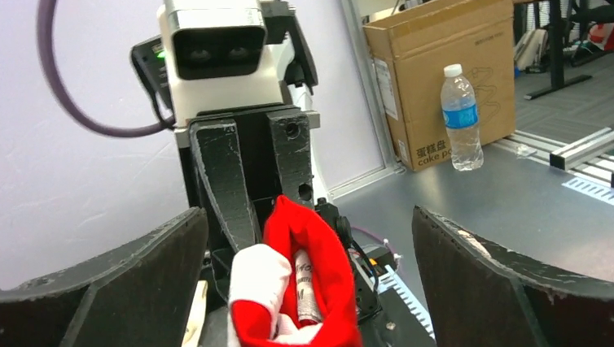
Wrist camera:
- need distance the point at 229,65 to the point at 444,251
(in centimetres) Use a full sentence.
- The actual distance between the point at 229,65 and the point at 444,251 is close to 14.3 cm.
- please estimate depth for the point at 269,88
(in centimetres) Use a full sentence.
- From the viewpoint of this photo, the point at 269,88 is 20.1 cm away.
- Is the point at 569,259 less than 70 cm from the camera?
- yes
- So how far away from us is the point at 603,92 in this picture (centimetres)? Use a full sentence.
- From the viewpoint of this photo, the point at 603,92 is 246.2 cm away.
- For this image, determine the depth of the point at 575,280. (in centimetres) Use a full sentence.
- Seen from the camera, the point at 575,280 lies at a depth of 7.1 cm.
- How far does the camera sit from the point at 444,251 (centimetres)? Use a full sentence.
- The point at 444,251 has a depth from the camera of 11.2 cm.
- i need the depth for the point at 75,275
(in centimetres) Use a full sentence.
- The scene depth at the point at 75,275 is 8.1 cm.
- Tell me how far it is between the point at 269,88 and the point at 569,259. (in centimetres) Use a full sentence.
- The distance separating the point at 269,88 and the point at 569,259 is roughly 48.0 cm.
